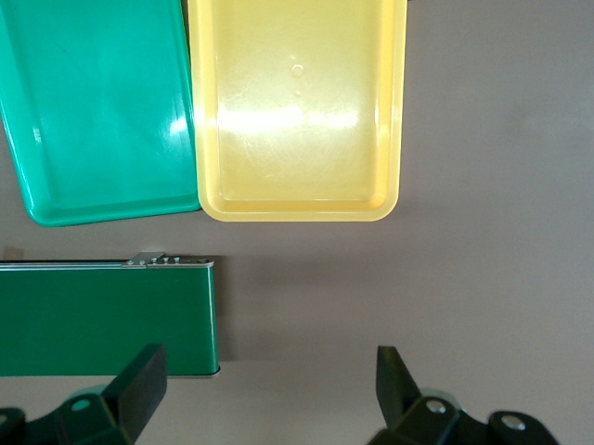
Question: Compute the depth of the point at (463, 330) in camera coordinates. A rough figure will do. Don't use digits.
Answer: Fifty-four centimetres.

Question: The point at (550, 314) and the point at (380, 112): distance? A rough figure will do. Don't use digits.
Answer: Forty centimetres.

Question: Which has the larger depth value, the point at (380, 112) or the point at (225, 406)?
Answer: The point at (225, 406).

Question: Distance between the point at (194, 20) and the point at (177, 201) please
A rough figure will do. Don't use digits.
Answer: Twenty-three centimetres.

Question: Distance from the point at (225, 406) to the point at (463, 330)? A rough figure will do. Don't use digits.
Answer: Thirty-nine centimetres.

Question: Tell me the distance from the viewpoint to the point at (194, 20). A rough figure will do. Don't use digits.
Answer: Forty-three centimetres.

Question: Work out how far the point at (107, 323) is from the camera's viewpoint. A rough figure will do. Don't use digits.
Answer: Forty-six centimetres.

